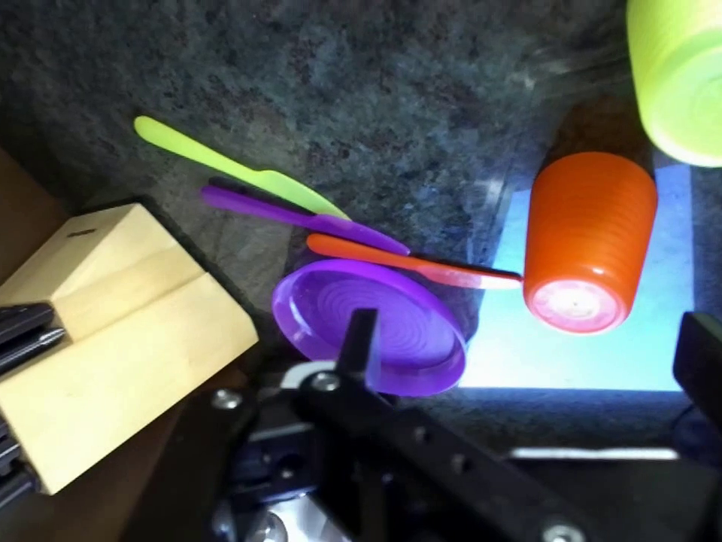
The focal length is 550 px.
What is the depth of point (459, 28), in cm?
29.2
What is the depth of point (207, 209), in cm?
47.7
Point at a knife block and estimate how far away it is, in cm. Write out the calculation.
Position in the image: (155, 322)
Opposite edges: (34, 254), (155, 417)
Size in pixels = √((155 - 34)² + (417 - 254)²) = 203 px
Actual size ≈ 18.6 cm
Depth = focal length · actual size / size in pixels = 550 · 18.6 / 203 = 50.4 cm
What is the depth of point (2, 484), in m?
0.387
